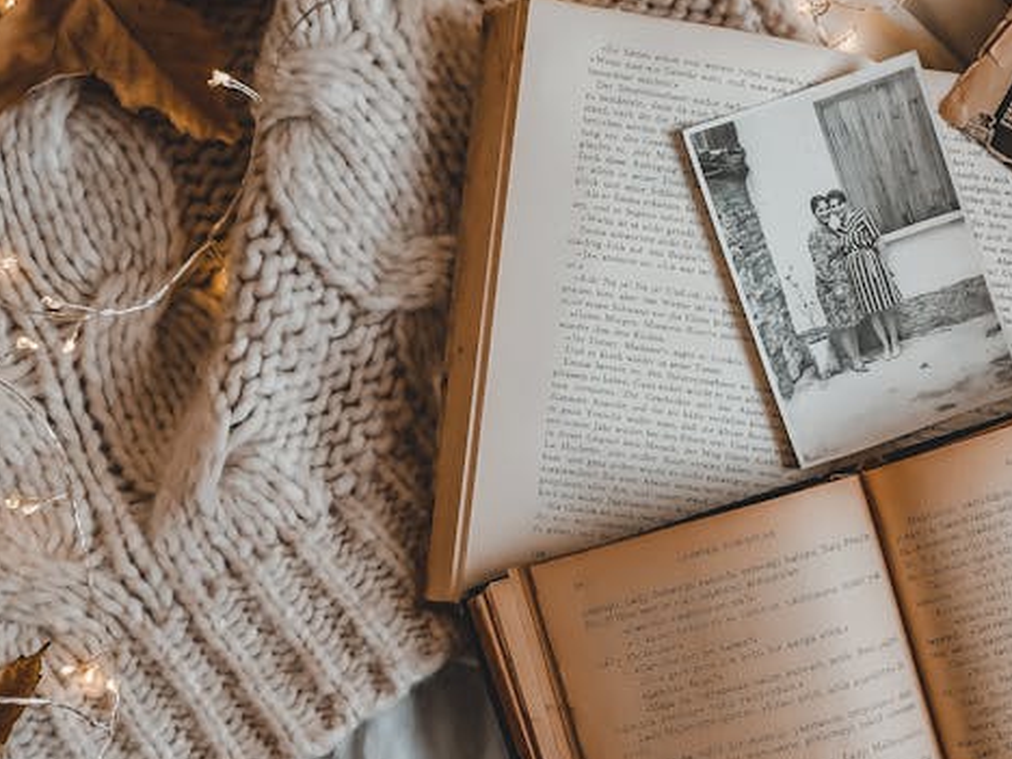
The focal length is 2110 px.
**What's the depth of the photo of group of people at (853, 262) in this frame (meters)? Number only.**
0.71

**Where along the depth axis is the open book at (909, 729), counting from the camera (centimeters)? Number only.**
71

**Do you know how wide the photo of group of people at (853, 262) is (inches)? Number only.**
3

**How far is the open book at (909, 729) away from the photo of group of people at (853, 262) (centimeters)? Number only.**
16

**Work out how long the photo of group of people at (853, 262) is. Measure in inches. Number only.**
5

